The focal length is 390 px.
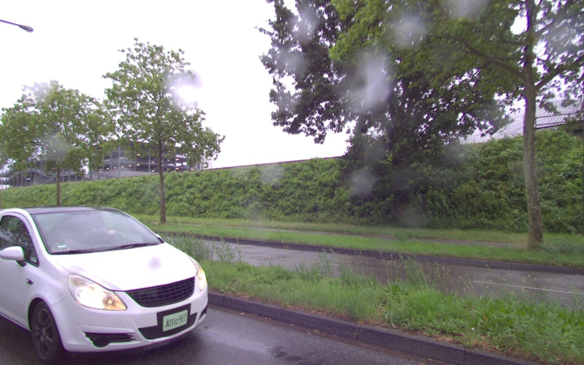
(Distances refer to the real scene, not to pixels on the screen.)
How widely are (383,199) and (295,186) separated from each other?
865cm

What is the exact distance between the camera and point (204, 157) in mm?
25406

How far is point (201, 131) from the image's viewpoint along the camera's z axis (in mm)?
23732

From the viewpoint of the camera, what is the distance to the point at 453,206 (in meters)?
24.7

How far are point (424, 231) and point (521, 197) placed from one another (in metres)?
6.82

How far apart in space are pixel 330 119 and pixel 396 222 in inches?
297

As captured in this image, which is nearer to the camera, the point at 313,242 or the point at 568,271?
the point at 568,271

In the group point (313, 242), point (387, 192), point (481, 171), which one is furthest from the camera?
point (481, 171)

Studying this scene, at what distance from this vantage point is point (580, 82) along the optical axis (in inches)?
586

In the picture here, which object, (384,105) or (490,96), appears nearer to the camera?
(490,96)

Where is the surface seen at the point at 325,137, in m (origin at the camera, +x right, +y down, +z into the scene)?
(2.02, -2.70, 24.23)

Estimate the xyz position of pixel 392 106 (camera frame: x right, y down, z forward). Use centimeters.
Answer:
(507, -376, 2055)

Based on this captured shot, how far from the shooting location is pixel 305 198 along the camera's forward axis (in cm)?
3283

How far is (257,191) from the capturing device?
36823 millimetres

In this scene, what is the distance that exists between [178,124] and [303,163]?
753 inches

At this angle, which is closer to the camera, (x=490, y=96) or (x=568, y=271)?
(x=568, y=271)

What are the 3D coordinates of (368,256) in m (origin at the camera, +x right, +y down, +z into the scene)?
(2.38, 2.27, 12.60)

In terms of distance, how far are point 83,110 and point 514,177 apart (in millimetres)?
31890

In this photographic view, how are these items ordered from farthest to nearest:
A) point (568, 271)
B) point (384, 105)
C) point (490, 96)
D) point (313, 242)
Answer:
1. point (384, 105)
2. point (490, 96)
3. point (313, 242)
4. point (568, 271)

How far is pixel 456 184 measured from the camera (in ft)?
79.9

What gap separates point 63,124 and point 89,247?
3068 centimetres

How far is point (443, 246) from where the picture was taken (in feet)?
47.1

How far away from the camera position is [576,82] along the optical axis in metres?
15.0
